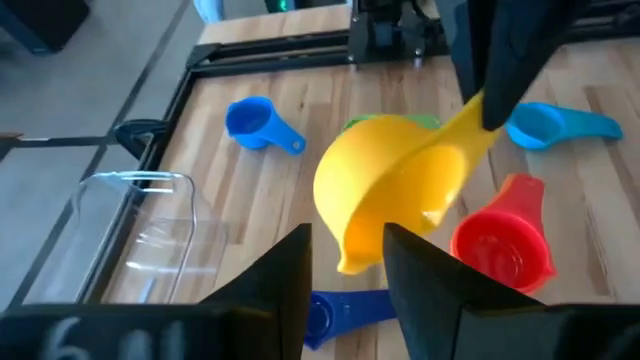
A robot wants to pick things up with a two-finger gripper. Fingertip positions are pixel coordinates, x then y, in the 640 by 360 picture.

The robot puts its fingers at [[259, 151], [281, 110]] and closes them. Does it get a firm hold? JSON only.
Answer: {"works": true}

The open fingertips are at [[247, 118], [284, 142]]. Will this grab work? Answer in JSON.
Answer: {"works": false, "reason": "too_narrow"}

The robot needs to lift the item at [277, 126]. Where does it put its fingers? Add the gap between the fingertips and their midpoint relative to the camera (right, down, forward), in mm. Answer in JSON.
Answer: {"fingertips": [[258, 153], [283, 109]], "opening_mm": 90, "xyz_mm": [-77, -81, 497]}

